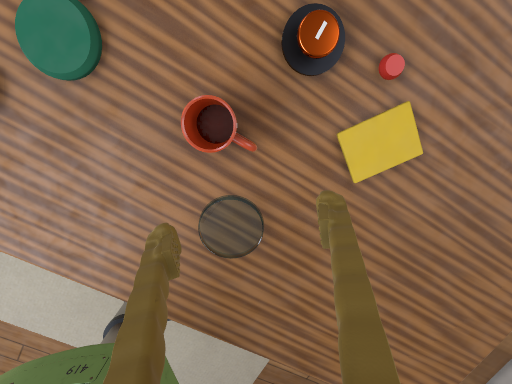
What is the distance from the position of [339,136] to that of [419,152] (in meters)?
0.136

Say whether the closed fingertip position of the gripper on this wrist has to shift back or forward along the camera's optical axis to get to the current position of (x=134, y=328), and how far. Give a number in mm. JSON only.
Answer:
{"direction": "back", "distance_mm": 90}

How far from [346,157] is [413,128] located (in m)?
0.112

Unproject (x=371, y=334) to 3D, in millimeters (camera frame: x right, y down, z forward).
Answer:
(30, 37, 63)

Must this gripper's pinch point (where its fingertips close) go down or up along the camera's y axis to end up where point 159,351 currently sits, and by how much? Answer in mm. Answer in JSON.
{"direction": "down", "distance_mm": 31}

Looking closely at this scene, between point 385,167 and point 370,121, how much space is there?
8.0 cm

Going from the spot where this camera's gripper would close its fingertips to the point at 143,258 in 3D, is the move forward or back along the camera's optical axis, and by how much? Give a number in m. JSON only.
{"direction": "back", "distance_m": 0.040}

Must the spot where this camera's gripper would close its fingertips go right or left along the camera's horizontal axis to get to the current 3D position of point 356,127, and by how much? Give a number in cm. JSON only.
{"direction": "right", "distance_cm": 16.3}

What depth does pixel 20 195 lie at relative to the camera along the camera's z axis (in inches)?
15.68

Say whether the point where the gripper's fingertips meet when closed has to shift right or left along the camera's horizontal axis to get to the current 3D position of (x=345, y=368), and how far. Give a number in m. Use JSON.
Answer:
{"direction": "right", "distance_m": 0.027}

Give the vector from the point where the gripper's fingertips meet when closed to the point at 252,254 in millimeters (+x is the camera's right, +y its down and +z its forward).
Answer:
(0, 92, 271)

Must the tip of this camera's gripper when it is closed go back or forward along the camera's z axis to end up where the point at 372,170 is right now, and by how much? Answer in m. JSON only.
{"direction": "forward", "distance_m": 0.227}

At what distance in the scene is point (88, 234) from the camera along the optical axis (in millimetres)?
421

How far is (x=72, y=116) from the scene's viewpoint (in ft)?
1.208

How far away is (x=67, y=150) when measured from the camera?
38.1 centimetres

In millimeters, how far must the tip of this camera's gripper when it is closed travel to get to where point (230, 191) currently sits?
241

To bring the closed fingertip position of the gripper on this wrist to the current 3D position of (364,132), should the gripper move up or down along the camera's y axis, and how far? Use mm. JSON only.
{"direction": "up", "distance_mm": 115}

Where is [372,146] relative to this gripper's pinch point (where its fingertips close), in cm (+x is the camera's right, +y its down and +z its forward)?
(19.2, -9.4, 21.7)

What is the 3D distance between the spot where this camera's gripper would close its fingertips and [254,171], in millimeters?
236

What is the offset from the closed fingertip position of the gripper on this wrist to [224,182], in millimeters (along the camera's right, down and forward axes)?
(-46, -37, 232)
